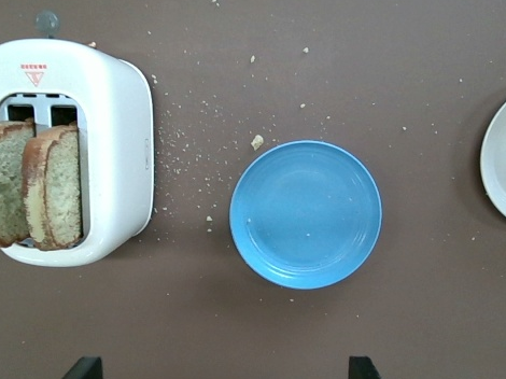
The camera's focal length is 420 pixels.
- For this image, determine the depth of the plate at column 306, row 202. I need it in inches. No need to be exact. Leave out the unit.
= 22
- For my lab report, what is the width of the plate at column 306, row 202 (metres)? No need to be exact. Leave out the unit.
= 0.20
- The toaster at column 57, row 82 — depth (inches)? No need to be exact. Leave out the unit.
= 15
